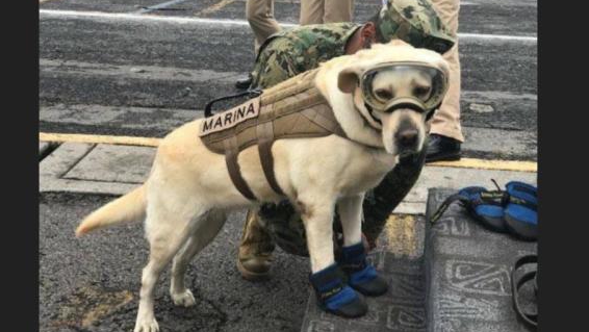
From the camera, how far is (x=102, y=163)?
4654mm

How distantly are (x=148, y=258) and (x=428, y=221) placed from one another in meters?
1.33

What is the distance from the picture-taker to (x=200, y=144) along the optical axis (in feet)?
8.90

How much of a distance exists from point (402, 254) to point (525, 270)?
781mm

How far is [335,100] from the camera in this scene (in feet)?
7.98

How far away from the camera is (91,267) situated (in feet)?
11.3

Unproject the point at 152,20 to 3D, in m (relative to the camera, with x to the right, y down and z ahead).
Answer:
(-1.91, -1.96, 10.03)

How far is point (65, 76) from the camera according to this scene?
6.96 meters

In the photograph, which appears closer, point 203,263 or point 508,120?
point 203,263

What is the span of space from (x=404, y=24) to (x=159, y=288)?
1587 mm

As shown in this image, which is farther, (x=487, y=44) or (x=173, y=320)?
(x=487, y=44)

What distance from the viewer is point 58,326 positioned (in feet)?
9.76

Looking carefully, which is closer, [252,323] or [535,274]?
[535,274]

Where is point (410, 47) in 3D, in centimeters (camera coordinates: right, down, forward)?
(36, -36, 229)

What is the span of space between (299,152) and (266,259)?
101cm

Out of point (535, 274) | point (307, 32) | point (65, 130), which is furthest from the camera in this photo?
point (65, 130)

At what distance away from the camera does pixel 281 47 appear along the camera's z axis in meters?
3.04

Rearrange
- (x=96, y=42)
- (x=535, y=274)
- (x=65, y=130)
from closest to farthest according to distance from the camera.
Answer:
(x=535, y=274), (x=65, y=130), (x=96, y=42)

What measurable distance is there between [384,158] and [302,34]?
81cm

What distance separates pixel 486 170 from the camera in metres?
4.65

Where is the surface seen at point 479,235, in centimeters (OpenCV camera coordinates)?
(73, 28, 298)

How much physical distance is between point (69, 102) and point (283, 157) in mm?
4045

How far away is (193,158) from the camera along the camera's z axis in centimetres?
269
